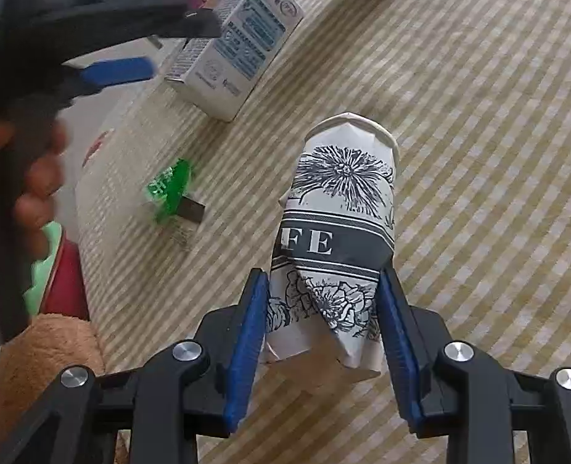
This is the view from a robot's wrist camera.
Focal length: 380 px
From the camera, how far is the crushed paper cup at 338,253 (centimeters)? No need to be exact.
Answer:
12 centimeters
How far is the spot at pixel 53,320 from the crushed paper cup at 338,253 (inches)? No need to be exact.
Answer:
10 inches
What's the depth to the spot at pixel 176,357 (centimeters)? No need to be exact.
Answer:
8 centimeters
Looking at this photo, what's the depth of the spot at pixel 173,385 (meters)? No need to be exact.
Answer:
0.07 meters
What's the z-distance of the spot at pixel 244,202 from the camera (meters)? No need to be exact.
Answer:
0.22 meters
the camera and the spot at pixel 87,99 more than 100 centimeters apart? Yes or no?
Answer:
no
